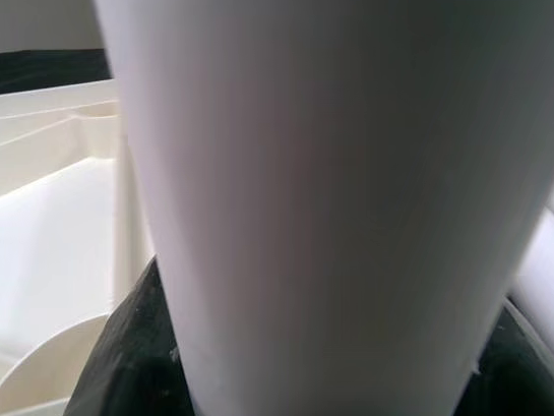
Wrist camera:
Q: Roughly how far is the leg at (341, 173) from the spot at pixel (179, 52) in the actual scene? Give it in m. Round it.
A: 0.02 metres
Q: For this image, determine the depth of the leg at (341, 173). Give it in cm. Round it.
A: 5 centimetres
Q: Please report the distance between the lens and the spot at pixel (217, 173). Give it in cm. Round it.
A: 5 centimetres
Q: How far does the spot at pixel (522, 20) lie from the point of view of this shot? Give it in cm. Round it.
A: 4 centimetres
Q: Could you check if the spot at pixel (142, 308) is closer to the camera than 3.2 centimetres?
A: No
